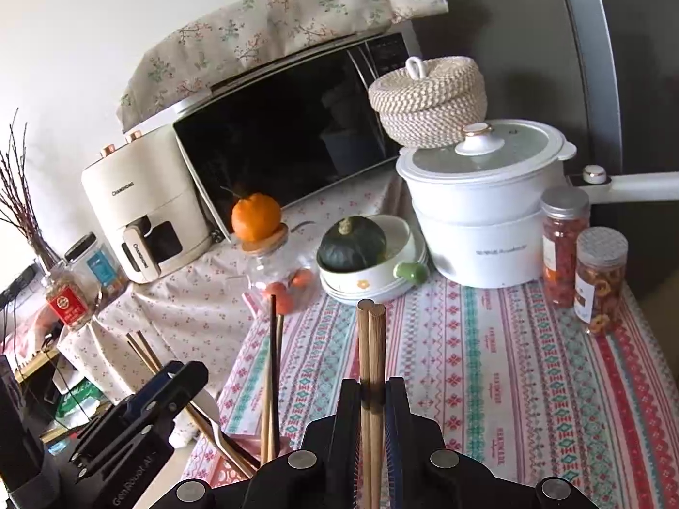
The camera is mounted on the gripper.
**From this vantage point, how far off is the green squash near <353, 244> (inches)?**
20.0

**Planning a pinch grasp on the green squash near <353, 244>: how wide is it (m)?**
0.098

